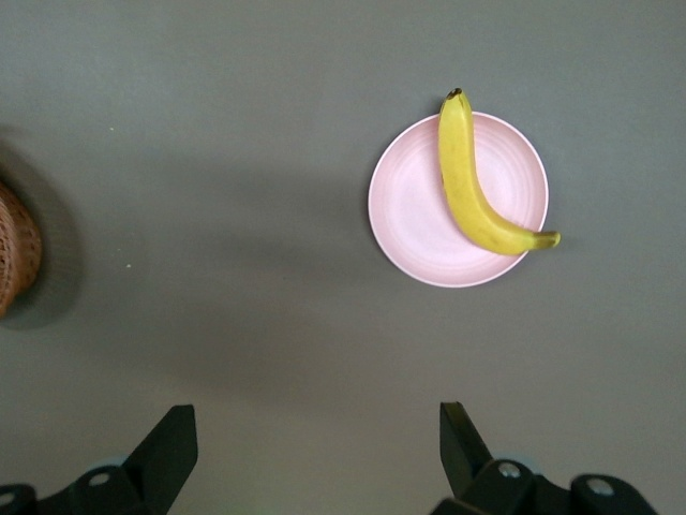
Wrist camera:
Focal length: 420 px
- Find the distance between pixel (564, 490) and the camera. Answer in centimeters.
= 10
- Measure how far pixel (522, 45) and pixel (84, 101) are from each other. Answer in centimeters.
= 53
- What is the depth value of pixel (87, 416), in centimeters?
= 63
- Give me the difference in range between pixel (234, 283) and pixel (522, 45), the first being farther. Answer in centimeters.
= 11
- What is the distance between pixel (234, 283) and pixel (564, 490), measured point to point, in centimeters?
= 49
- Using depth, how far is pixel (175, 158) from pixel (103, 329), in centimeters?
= 27
